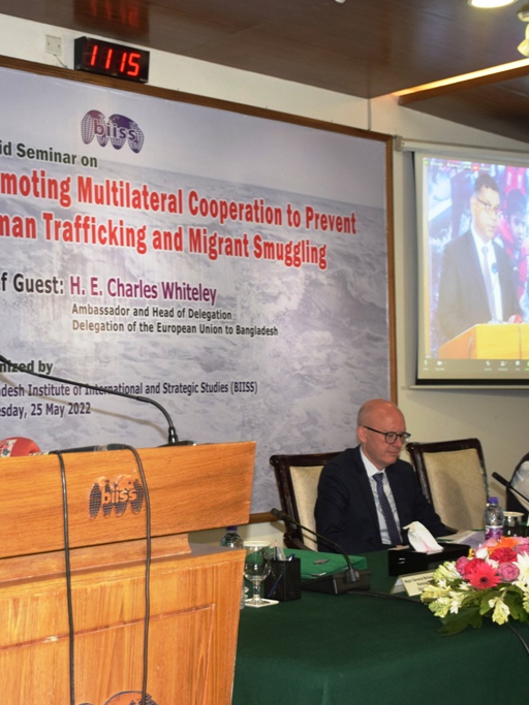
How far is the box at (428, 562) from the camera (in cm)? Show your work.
Opposite edges: (387, 563), (468, 554)
Physical span parallel to the image plane ≈ 23.8 cm
Span in the image = sqrt((468 - 387)^2 + (563 - 554)^2) = 81 px
Focal length ≈ 1150 px
Distance from the camera = focal length * physical span / span in the image = 1150 * 23.8 / 81 = 337.9 cm
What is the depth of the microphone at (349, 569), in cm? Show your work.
Opposite edges: (277, 509), (338, 594)
Physical span parallel to the image plane ≈ 29.6 cm
Span in the image = sqrt((338 - 277)^2 + (594 - 509)^2) = 105 px
Distance from the camera = focal length * physical span / span in the image = 1150 * 29.6 / 105 = 324.2 cm
